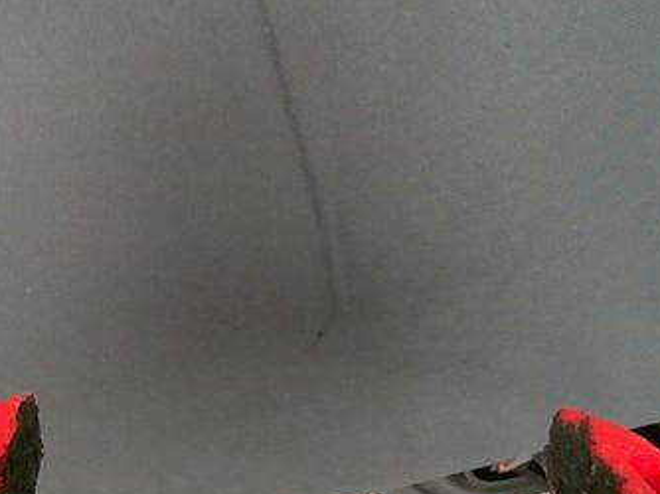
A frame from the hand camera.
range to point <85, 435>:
24.0 centimetres
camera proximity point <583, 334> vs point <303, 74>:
point <303, 74>
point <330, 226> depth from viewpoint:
22.7 centimetres
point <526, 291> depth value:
24.7 centimetres
